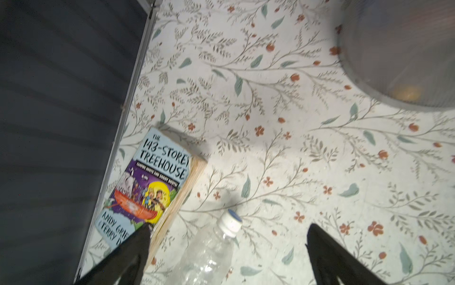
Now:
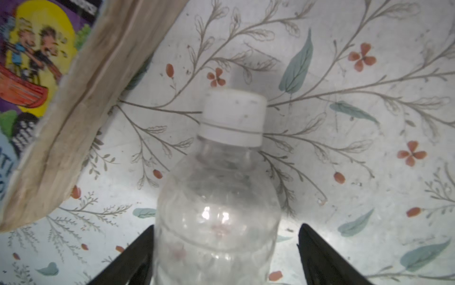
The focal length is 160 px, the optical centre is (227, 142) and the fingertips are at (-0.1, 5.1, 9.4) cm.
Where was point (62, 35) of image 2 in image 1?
[164, 192]
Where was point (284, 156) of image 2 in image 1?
[249, 225]
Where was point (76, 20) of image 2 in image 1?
[170, 187]
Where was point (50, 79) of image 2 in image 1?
[158, 208]
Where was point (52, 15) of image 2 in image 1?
[161, 186]
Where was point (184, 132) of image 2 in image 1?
[205, 221]
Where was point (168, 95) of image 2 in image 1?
[198, 205]
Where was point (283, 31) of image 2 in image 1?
[238, 175]
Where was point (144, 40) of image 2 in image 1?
[190, 187]
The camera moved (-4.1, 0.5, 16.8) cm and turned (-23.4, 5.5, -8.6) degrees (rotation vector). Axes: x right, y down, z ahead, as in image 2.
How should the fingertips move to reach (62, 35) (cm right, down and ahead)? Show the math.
Match in image 1: (164, 192)
Lens distortion: small
With the camera's turn undone = (164, 192) rotated by (23.4, -5.5, 8.6) degrees = (146, 115)
Shift in x = 146 - 62 = 84 px
Pixels from centre = 146 - 227 = -81 px
Depth = (focal length * move right - pixels from centre * move ahead) / shift = (160 * (-4.1) - (-81) * 16.8) / 84 = (-656 - (-1360.8)) / 84 = 704.8 / 84 = 8.4 cm
Right of the camera: about -8.7 cm
Down from the camera: about -5.3 cm
From the fingertips = (right, down, depth) - fingertips = (-8.7, -5.3, 8.4) - (-0.1, 5.1, 9.4) = (-8.6, -10.4, -1.0) cm
Is that point where the fingertips would close? no
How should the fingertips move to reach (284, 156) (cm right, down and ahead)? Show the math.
Match in image 1: (249, 225)
Lens distortion: small
With the camera's turn undone = (249, 225) rotated by (23.4, -5.5, 8.6) degrees = (225, 154)
Shift in x = 225 - 284 = -59 px
Pixels from centre = 225 - 227 = -2 px
Depth = (focal length * move right - pixels from centre * move ahead) / shift = (160 * (-4.1) - (-2) * 16.8) / (-59) = (-656 - (-33.6)) / (-59) = -622.4 / (-59) = 10.5 cm
Right of the camera = (x - centre x) * depth / focal length = (284 - 227) * 10.5 / 160 = 3.7 cm
Down from the camera = (y - centre y) * depth / focal length = (156 - 142) * 10.5 / 160 = 0.9 cm
From the fingertips = (right, down, depth) - fingertips = (3.7, 0.9, 10.5) - (-0.1, 5.1, 9.4) = (3.8, -4.2, 1.1) cm
Is that point where the fingertips would close? no
